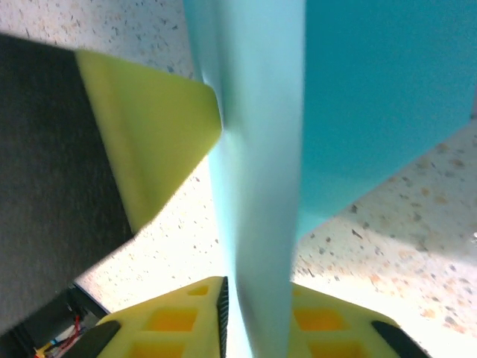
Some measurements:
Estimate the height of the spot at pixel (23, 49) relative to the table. around 75 mm
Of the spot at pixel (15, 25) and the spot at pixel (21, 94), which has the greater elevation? the spot at pixel (21, 94)
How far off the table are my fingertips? around 41 mm
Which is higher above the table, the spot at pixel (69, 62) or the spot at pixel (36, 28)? the spot at pixel (69, 62)
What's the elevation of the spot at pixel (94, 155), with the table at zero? around 71 mm
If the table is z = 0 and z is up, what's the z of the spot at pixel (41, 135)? around 77 mm
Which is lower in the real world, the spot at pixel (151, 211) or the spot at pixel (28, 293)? the spot at pixel (151, 211)
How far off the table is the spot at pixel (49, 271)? around 84 mm
